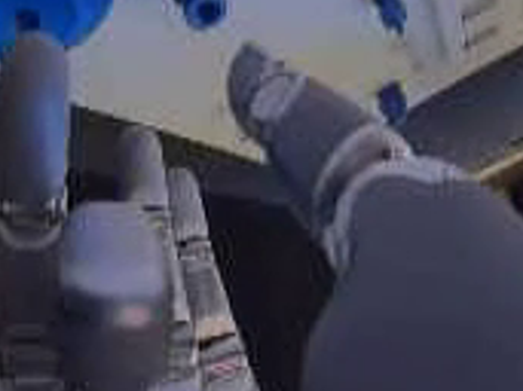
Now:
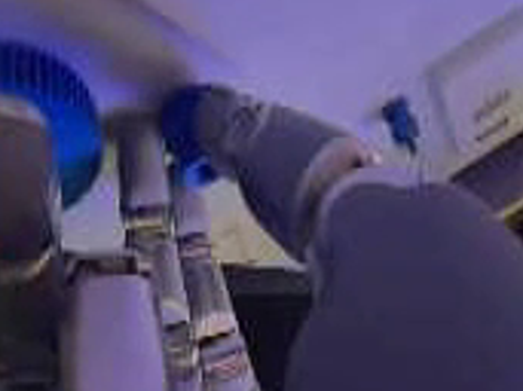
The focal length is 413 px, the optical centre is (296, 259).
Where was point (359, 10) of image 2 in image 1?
out of view
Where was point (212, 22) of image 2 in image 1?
out of view
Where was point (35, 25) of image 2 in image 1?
out of view
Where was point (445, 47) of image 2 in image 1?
out of view
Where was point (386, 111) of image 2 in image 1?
out of view
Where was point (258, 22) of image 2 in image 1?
out of view
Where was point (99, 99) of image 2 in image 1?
out of view
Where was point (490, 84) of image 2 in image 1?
out of view
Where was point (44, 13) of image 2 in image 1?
out of view
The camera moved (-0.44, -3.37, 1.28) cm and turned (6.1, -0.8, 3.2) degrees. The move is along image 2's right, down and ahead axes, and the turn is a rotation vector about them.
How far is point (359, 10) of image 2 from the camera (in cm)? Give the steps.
Same point in image 1: out of view, so can't triangulate
Depth by eye ≈ 12.0 cm
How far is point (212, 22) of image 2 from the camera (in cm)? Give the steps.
Same point in image 1: out of view, so can't triangulate
Depth by eye ≈ 9.9 cm
